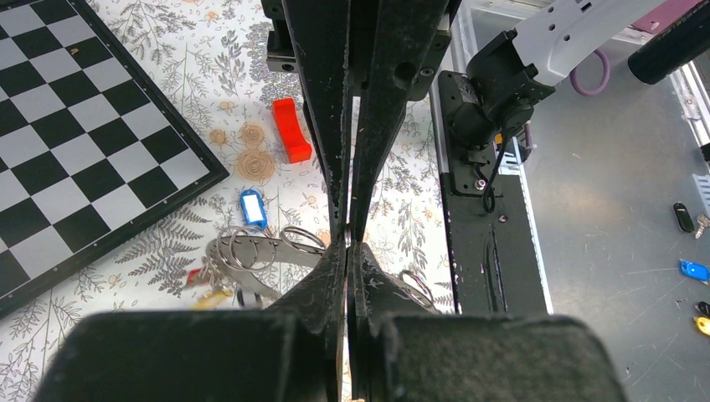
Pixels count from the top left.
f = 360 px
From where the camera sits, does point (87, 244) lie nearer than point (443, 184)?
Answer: Yes
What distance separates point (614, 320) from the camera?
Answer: 461 mm
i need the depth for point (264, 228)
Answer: 398 mm
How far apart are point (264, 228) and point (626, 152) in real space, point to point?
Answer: 583 mm
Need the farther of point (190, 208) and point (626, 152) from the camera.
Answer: Point (626, 152)
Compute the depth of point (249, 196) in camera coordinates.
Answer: 398 mm
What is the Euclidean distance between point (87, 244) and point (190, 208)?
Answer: 96 mm
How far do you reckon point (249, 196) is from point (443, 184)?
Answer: 245 mm
